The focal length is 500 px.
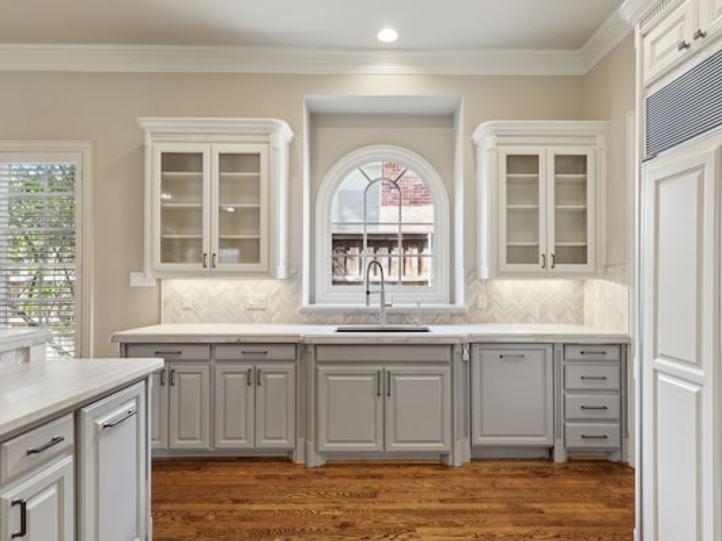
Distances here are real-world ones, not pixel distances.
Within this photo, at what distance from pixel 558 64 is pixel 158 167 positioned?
3129 millimetres

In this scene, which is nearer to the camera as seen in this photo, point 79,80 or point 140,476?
point 140,476

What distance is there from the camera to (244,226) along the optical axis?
3.73m

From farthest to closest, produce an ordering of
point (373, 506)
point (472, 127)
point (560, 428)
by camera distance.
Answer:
point (472, 127) > point (560, 428) > point (373, 506)

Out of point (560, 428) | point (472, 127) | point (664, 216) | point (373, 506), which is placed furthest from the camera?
point (472, 127)

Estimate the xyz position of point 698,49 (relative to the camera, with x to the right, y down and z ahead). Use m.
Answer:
(1.16, -0.76, 1.69)

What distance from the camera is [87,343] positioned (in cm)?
395

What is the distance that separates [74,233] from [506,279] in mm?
3323

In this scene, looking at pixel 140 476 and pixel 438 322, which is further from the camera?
pixel 438 322

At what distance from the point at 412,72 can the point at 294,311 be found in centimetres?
209

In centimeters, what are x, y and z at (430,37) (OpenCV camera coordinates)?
(51, -169, 365)

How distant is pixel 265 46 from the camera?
152 inches

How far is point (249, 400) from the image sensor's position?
133 inches

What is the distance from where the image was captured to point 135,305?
398 cm

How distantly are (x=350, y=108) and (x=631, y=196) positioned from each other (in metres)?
2.25

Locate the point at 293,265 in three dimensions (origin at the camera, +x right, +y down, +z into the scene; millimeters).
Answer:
(-528, -36, 3954)

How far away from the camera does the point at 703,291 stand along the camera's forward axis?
163 centimetres

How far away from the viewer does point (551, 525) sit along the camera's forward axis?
2515 millimetres

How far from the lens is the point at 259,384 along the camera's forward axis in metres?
3.36

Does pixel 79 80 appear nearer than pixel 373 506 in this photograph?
No

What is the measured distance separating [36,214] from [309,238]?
208 cm

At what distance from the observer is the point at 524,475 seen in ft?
10.3

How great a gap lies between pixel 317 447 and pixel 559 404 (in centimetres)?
165
